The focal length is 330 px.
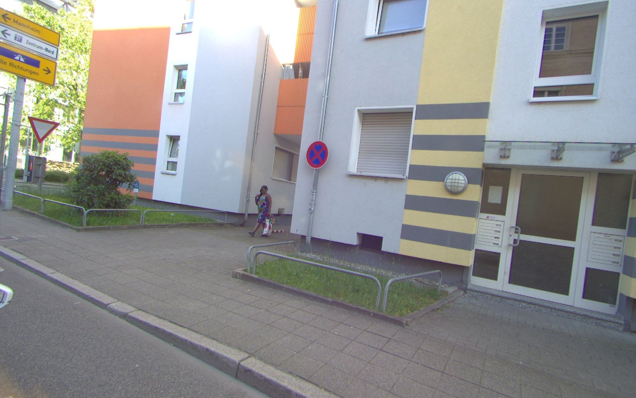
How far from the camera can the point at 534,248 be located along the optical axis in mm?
5585

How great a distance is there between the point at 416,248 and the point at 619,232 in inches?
121

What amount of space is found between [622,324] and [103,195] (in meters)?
11.6

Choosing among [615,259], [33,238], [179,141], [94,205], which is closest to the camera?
[615,259]

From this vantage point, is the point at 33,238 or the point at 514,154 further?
the point at 33,238

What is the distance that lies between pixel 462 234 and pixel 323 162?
307 cm

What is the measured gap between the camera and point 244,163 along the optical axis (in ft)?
38.8

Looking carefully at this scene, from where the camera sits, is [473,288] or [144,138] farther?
[144,138]

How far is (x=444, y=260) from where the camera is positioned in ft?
19.4

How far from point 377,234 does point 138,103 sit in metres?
12.9

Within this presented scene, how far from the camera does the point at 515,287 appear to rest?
5.73m

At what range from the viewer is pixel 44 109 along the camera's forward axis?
2685 cm

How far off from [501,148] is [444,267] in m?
2.25

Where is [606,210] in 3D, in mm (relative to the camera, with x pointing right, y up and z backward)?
(4538, -38, -5162)

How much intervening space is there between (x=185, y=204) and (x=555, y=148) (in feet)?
39.5

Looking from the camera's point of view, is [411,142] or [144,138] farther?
[144,138]

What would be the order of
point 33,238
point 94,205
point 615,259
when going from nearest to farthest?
point 615,259 → point 33,238 → point 94,205

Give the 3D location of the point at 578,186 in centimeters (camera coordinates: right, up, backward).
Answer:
(512, 41, -645)

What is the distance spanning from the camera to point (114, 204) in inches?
368

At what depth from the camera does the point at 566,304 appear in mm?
5346

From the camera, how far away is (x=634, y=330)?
15.4 feet

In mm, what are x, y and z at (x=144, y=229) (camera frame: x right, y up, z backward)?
(-4917, -576, -9197)

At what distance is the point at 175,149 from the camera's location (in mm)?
13990
